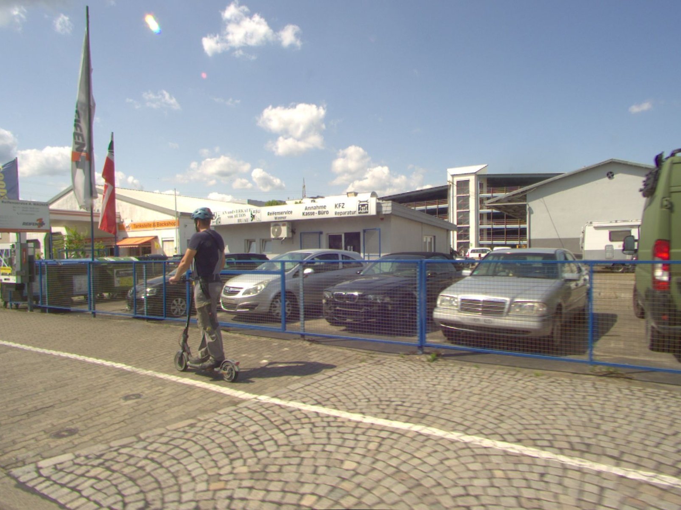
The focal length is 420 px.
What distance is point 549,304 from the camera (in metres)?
5.56

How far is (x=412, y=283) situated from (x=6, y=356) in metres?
6.14

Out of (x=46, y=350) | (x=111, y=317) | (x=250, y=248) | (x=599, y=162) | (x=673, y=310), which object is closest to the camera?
(x=673, y=310)

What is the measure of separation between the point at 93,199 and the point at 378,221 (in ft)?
31.9

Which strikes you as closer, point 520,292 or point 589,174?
point 520,292

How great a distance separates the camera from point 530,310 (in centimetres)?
557

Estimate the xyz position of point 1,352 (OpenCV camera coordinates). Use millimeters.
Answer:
(-5278, 1468, 6577)

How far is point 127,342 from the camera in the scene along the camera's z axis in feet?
22.4

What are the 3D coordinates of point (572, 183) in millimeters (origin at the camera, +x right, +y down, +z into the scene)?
(16639, -4895, 29817)

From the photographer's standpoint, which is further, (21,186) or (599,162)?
(599,162)

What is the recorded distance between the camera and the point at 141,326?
8.16 metres

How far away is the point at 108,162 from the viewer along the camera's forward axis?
53.9 feet

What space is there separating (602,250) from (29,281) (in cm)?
2548

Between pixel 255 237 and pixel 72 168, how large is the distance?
10277mm

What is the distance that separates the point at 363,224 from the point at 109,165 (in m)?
10.1

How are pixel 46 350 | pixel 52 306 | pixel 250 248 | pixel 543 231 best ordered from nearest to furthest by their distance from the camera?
pixel 46 350 → pixel 52 306 → pixel 250 248 → pixel 543 231

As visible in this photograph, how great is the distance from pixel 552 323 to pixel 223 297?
422 cm

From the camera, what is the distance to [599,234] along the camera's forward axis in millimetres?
22833

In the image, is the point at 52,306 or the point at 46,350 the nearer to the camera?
the point at 46,350

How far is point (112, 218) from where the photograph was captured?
16522mm

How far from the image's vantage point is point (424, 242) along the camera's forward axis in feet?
63.3

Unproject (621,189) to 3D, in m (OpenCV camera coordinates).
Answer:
(19.17, -4.31, 28.29)

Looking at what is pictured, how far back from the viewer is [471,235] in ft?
252
